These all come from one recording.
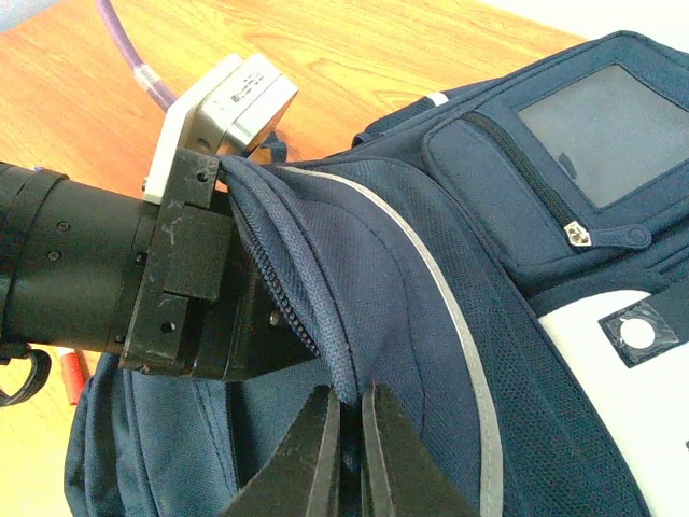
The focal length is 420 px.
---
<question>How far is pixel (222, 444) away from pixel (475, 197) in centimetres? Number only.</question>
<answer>18</answer>
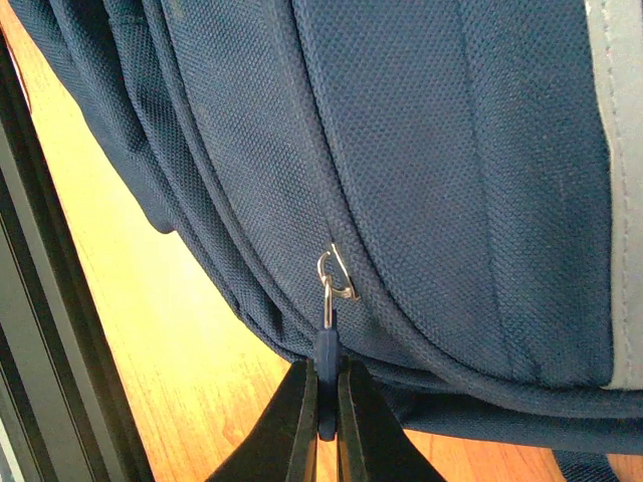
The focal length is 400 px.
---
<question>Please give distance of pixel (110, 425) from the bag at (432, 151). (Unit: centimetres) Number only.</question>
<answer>22</answer>
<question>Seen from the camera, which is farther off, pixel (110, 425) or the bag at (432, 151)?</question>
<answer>pixel (110, 425)</answer>
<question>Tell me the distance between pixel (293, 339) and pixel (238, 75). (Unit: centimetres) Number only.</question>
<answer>8</answer>
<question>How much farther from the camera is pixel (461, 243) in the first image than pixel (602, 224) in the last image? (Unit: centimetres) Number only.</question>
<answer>12</answer>
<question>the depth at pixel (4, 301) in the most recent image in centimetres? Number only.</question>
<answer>20</answer>
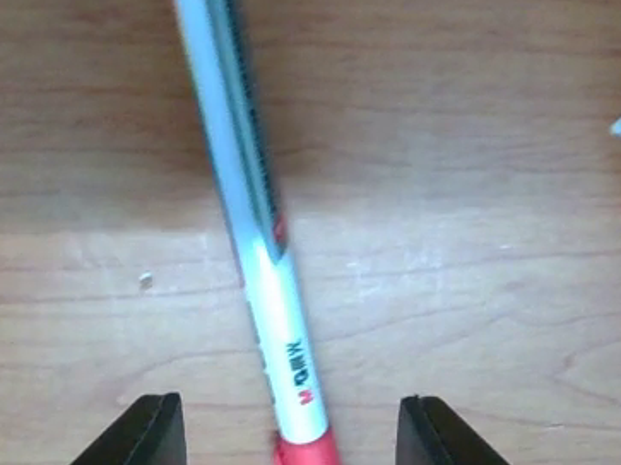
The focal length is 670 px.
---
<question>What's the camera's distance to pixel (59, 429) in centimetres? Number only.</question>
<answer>14</answer>
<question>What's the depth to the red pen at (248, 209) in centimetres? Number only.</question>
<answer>12</answer>
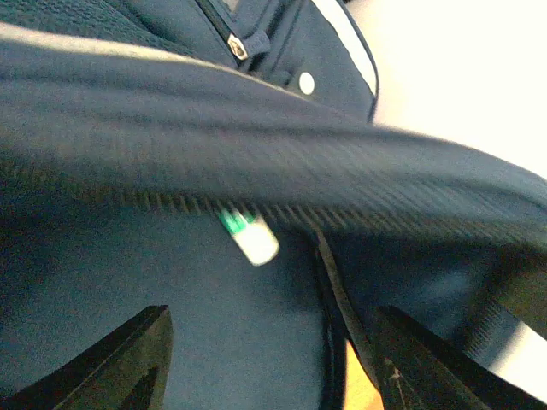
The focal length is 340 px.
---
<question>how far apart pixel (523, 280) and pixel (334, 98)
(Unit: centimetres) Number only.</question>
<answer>21</answer>
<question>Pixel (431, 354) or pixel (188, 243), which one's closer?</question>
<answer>pixel (431, 354)</answer>
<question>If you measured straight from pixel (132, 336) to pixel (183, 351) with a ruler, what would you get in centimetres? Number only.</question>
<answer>10</answer>
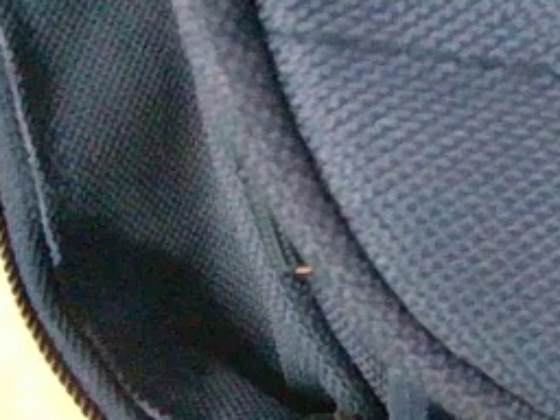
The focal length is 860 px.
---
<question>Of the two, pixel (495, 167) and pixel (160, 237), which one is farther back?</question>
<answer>pixel (160, 237)</answer>
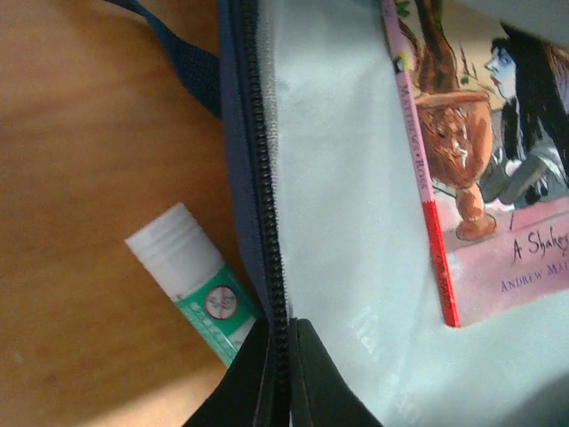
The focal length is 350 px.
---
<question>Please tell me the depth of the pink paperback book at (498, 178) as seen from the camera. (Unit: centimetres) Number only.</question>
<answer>13</answer>
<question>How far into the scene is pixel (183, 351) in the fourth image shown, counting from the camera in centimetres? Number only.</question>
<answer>16</answer>
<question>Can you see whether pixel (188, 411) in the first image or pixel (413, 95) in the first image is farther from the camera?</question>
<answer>pixel (413, 95) in the first image</answer>
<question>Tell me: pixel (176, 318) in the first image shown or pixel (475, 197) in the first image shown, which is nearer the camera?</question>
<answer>pixel (176, 318) in the first image shown</answer>
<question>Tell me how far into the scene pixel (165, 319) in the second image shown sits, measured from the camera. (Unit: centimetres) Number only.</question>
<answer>20</answer>
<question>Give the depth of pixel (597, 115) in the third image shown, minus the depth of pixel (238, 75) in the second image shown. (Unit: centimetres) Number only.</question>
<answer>4</answer>
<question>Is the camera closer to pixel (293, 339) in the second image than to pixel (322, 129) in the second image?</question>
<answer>no</answer>
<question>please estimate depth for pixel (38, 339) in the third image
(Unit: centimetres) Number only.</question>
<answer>13</answer>
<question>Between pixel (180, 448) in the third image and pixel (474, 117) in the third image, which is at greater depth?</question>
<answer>pixel (474, 117) in the third image</answer>
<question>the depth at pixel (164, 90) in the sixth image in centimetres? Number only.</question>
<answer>11</answer>
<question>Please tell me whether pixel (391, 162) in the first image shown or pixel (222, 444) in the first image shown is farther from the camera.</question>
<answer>pixel (391, 162) in the first image shown</answer>
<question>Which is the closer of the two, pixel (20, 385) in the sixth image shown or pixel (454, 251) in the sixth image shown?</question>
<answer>pixel (20, 385) in the sixth image shown</answer>
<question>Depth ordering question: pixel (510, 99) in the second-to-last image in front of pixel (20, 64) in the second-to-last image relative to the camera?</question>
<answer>yes</answer>
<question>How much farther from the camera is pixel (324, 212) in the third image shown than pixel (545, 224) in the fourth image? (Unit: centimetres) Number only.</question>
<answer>5</answer>
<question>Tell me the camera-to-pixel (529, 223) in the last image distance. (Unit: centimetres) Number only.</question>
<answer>13</answer>
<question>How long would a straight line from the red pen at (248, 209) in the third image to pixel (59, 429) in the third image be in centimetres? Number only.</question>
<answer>7</answer>
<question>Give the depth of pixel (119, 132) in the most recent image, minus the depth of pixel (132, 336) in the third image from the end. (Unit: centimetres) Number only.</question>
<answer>3</answer>
